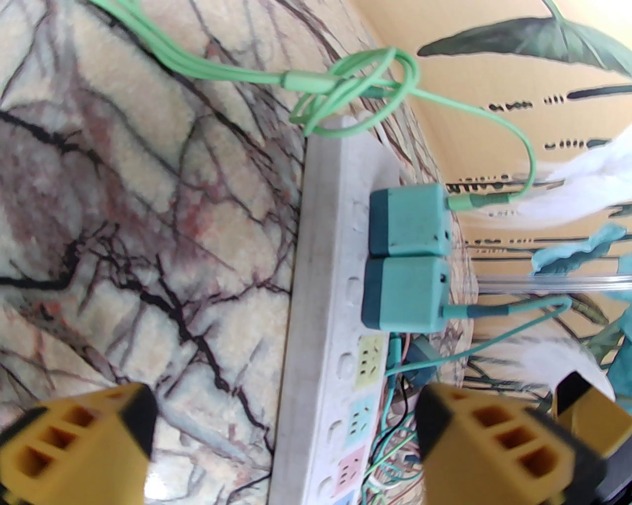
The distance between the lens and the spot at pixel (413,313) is 15.9 cm.
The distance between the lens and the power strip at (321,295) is 16.5 cm.
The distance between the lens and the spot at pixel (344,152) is 17.4 cm.
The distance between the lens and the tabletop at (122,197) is 11.2 cm.
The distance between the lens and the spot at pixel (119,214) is 11.1 cm.
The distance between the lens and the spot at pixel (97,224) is 10.4 cm.
